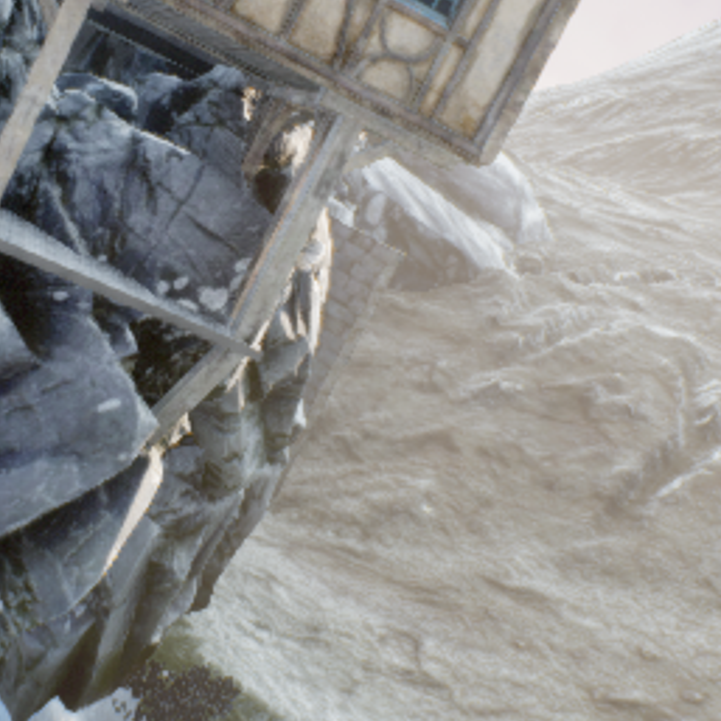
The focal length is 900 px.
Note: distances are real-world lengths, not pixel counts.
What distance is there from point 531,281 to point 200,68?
2660 cm

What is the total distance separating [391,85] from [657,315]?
34639 mm

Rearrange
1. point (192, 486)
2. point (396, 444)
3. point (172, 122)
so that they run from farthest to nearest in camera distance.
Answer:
1. point (396, 444)
2. point (192, 486)
3. point (172, 122)

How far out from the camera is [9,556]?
30.4 ft

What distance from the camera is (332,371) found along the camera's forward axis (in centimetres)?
2345

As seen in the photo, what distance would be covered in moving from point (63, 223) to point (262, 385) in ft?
15.9

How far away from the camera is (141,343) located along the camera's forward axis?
10463 mm

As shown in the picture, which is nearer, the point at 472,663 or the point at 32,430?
the point at 32,430

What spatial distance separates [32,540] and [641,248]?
48.3 metres

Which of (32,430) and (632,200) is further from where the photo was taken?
(632,200)

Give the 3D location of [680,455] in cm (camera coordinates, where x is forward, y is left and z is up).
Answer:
(3148, -968, -272)

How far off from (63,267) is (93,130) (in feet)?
10.1

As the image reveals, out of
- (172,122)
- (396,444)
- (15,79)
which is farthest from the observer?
(396,444)

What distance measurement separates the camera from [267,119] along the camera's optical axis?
41.8ft

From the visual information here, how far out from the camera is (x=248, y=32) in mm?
8948

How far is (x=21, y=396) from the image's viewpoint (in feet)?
30.7

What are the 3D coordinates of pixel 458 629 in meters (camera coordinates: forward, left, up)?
(21.62, -1.91, -5.78)

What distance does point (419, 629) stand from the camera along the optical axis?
833 inches

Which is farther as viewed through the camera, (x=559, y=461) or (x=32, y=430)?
(x=559, y=461)

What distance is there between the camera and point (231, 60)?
12.6m

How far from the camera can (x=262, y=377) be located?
1422cm

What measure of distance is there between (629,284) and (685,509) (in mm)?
20244

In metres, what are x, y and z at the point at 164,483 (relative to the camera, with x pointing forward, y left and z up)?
(13.84, 3.09, -1.85)
